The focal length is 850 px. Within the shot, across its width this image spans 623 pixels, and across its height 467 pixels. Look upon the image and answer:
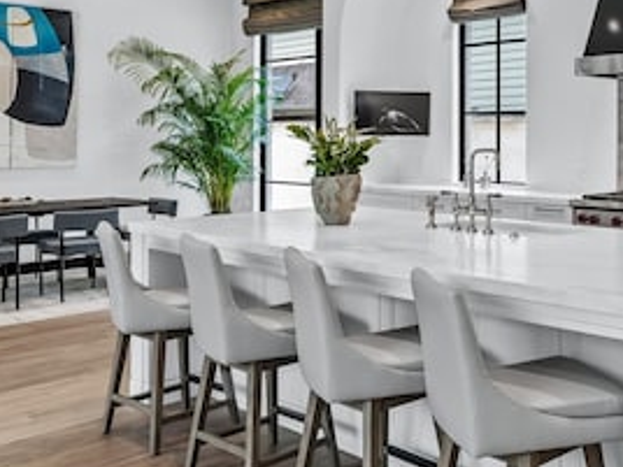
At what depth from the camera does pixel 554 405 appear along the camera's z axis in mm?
2212

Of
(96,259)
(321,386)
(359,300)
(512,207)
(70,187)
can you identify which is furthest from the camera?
(70,187)

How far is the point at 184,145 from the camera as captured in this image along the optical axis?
9.13m

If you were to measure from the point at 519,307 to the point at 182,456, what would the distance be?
187 centimetres

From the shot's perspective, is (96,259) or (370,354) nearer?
(370,354)

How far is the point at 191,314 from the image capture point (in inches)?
136

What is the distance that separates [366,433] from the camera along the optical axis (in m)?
2.75

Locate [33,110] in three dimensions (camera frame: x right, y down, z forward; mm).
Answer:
(-2654, -1238, 8912)

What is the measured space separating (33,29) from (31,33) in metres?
0.05

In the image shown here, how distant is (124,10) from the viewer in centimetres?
942

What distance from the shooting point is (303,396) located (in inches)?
155

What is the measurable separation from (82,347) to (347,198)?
255cm

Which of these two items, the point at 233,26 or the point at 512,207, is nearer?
the point at 512,207

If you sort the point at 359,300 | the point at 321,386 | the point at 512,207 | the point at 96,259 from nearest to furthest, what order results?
the point at 321,386
the point at 359,300
the point at 512,207
the point at 96,259

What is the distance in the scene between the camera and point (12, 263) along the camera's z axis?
7531 mm

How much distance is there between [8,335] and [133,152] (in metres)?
3.83

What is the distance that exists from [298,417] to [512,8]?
13.0 ft

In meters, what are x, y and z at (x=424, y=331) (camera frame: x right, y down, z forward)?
(0.31, 0.26, 2.32)

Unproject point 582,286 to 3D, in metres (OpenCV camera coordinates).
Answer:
(0.73, 0.15, 2.22)

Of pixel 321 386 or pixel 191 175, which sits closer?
pixel 321 386

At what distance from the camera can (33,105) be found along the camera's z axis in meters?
8.91

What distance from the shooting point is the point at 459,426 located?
7.31ft

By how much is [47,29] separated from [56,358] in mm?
4576
